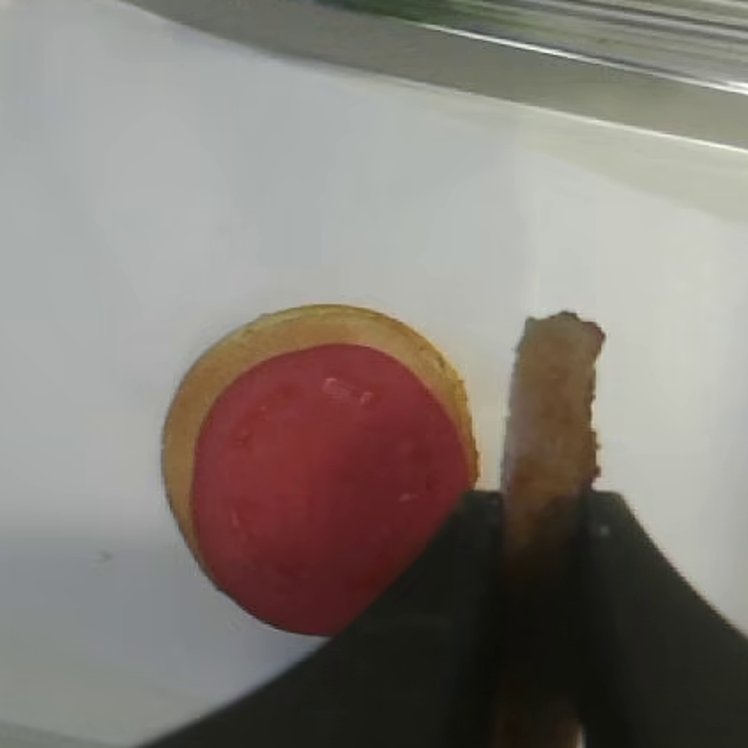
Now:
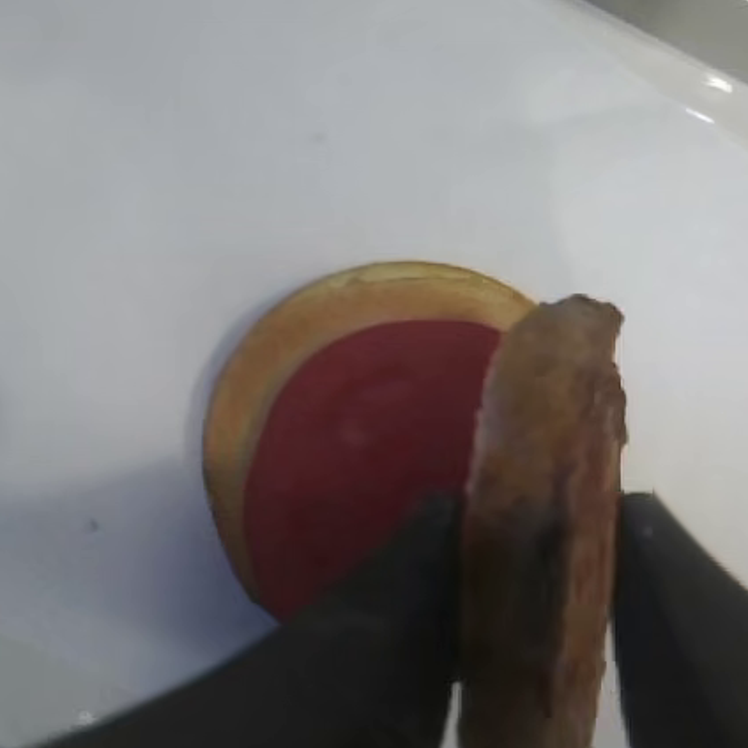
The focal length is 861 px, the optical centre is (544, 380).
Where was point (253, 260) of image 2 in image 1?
[187, 332]
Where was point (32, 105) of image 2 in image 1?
[15, 254]
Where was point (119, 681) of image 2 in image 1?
[144, 672]
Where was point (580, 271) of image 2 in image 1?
[443, 287]
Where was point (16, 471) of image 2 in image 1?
[46, 522]
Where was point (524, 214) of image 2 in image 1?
[389, 252]
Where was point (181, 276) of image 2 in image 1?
[137, 355]
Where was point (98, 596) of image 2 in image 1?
[118, 608]
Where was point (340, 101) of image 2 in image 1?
[230, 199]
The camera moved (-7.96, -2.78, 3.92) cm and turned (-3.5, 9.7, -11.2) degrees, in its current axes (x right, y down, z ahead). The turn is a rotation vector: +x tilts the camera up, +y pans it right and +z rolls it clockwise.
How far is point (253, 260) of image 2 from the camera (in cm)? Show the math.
Match in image 1: (187, 332)
Lens distortion: small
With the camera's turn undone = (187, 332) rotated by (3.5, -9.7, 11.2) degrees = (22, 182)
Shift in x = 22 - 253 = -231 px
Pixels from centre = 22 - 544 = -522 px
Depth = (focal length * move right - pixels from centre * move ahead) / shift = (861 * (-7.96) - (-522) * 3.92) / (-231) = (-6853.56 - (-2046.24)) / (-231) = -4807.32 / (-231) = 20.8 cm
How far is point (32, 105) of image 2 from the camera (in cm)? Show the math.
Match in image 1: (15, 254)
Lens distortion: small
With the camera's turn undone = (15, 254) rotated by (3.5, -9.7, 11.2) degrees = (-174, 48)
Shift in x = -174 - 32 = -206 px
Pixels from centre = -174 - 544 = -718 px
Depth = (focal length * move right - pixels from centre * move ahead) / shift = (861 * (-7.96) - (-718) * 3.92) / (-206) = (-6853.56 - (-2814.56)) / (-206) = -4039 / (-206) = 19.6 cm
